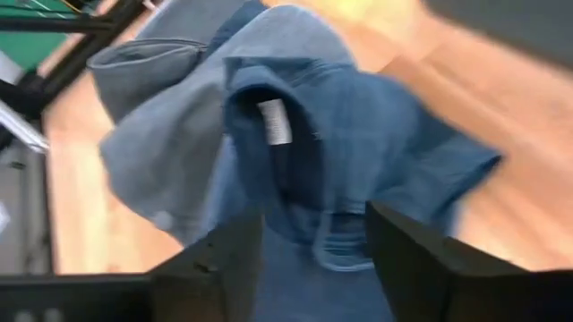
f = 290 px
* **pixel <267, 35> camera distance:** 21.5 centimeters
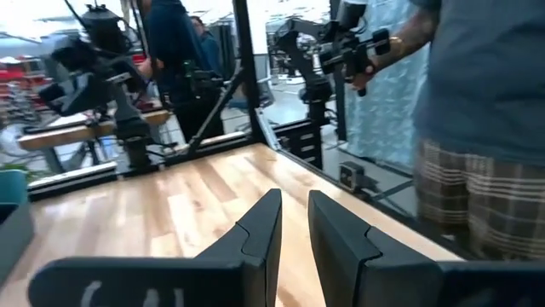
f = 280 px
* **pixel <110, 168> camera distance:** 77.7 centimeters
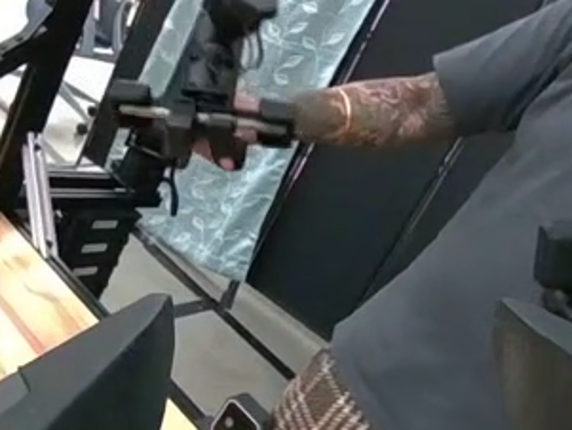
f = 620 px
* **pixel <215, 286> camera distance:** 278.0 centimeters
